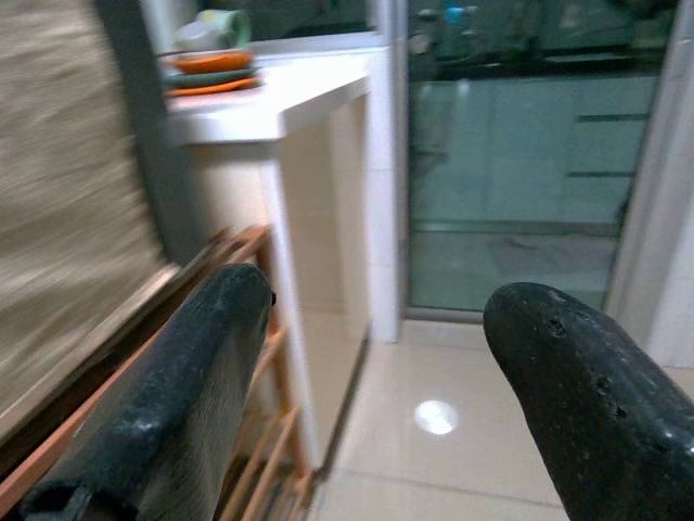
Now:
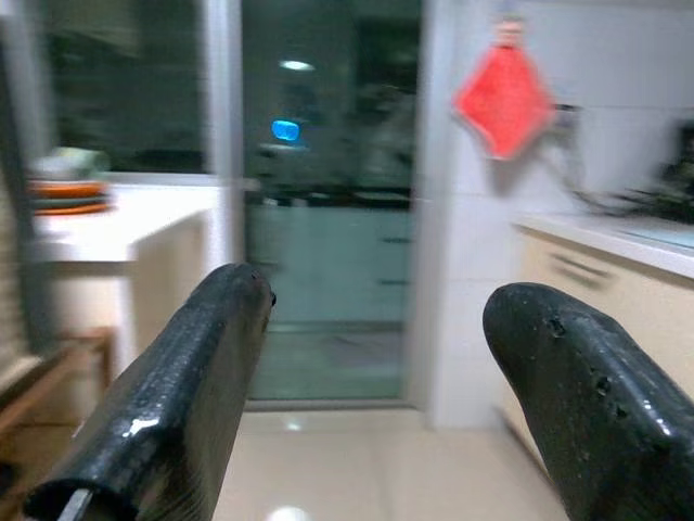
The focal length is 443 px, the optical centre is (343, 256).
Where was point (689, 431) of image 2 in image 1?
on the gripper
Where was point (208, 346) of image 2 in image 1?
on the gripper
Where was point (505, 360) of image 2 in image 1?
on the gripper
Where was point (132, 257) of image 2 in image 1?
[278, 137]
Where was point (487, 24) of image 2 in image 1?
out of view
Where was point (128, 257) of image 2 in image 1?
[272, 137]
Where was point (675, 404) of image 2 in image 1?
on the gripper
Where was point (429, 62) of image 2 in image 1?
out of view
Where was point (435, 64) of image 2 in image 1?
out of view
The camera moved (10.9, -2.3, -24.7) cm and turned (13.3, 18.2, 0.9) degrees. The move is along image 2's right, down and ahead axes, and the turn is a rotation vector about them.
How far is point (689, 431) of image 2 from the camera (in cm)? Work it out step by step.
Match in image 1: it moves with the camera, so can't triangulate
Estimated depth ≈ 5.5 cm
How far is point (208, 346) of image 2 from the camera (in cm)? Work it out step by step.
Match in image 1: it moves with the camera, so can't triangulate
Estimated depth ≈ 6.7 cm
